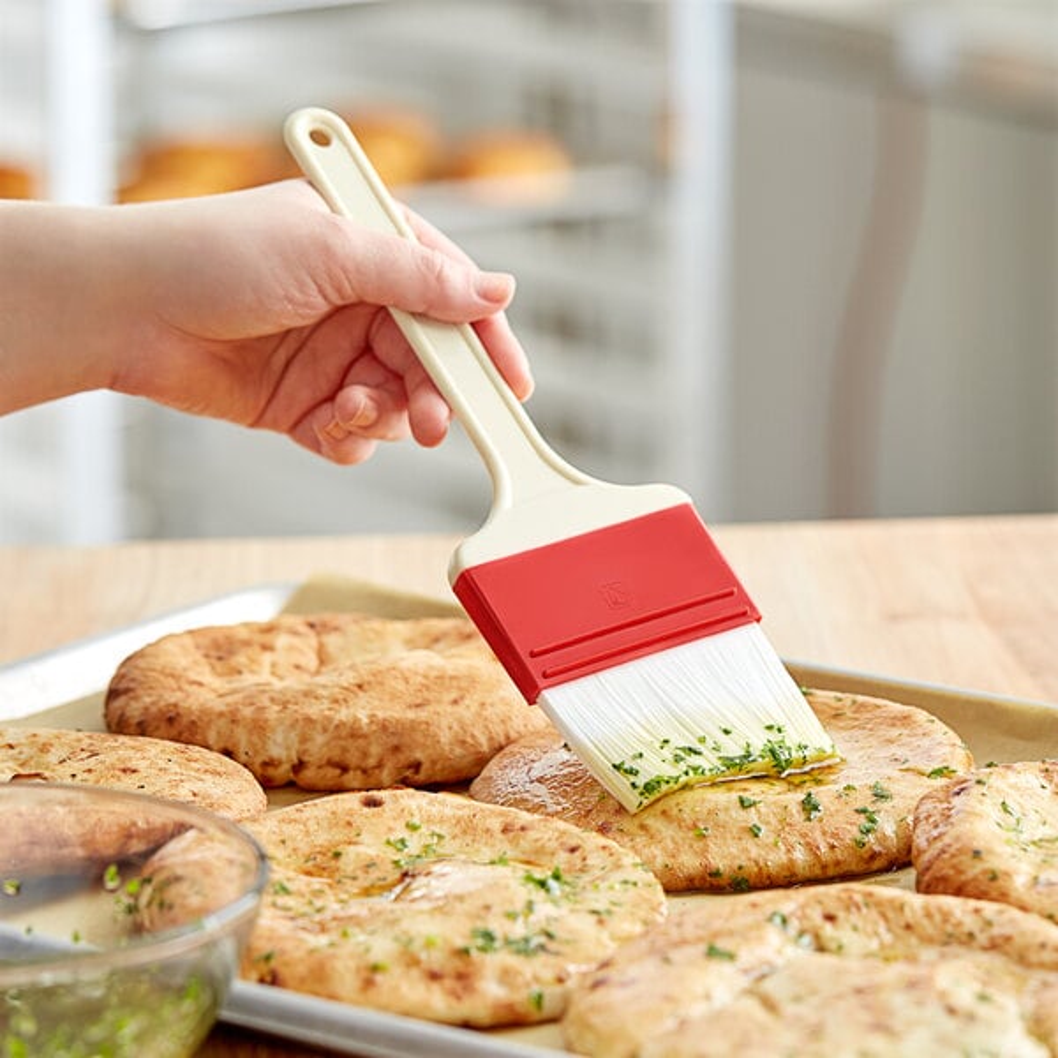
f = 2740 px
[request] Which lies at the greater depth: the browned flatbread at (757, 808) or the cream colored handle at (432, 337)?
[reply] The cream colored handle.
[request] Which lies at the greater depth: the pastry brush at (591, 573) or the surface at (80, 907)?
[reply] The pastry brush at (591, 573).
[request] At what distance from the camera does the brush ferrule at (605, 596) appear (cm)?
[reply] 80.5 centimeters.
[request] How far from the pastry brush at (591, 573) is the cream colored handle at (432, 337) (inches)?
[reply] 4.8 inches.
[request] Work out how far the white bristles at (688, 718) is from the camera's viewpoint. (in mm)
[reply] 792 millimeters.
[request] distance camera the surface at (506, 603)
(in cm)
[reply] 79.5 centimeters.
